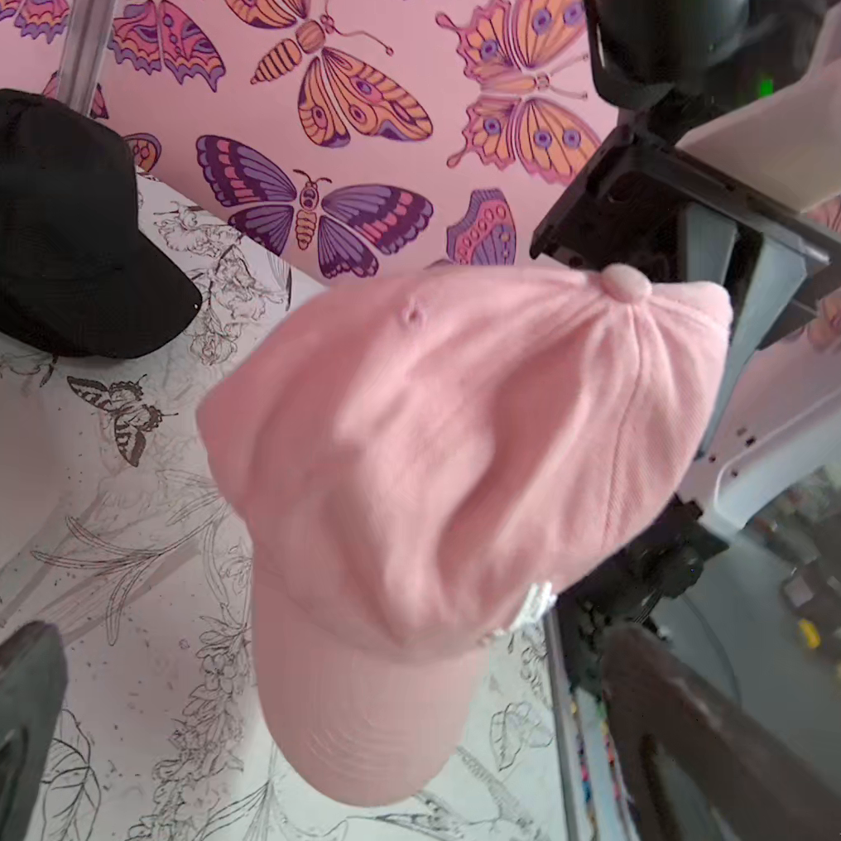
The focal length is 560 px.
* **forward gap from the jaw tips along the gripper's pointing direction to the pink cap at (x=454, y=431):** 7.1 centimeters
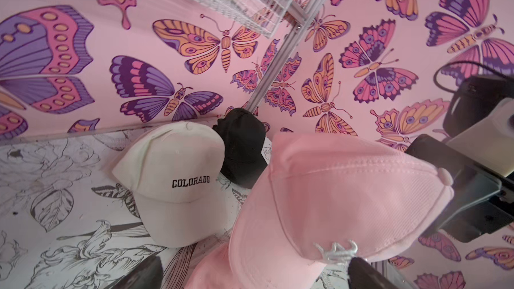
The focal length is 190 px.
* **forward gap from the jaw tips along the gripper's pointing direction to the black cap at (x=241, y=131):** 41.3 centimeters
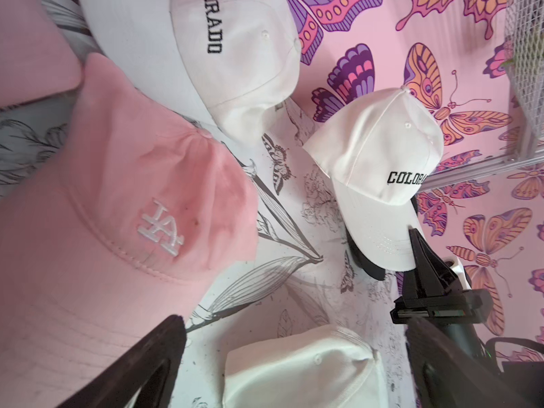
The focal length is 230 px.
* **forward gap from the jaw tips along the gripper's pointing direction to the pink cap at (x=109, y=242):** 4.5 centimeters
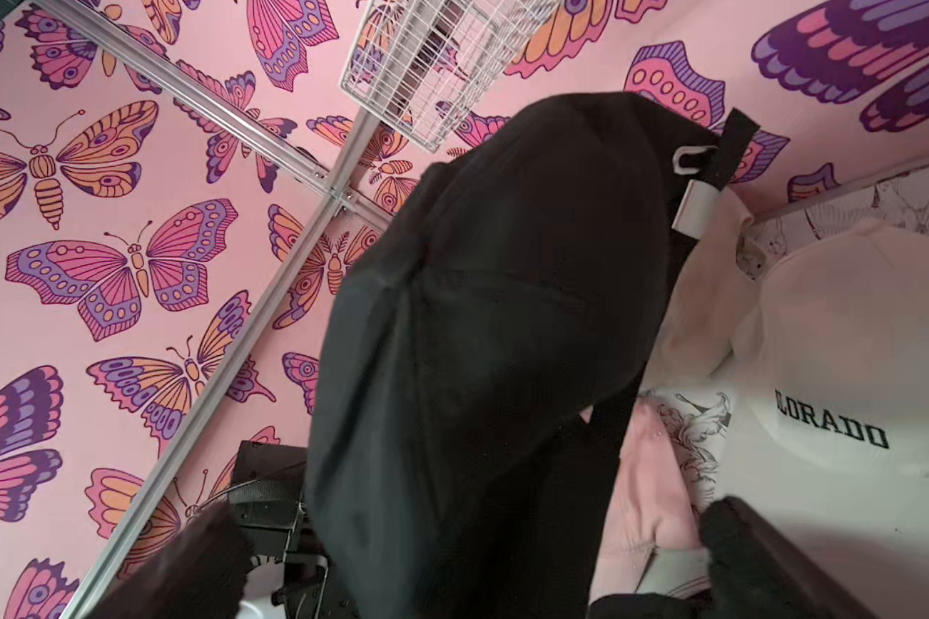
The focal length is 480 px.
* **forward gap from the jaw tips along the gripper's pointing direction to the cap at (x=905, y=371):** 14.1 centimeters
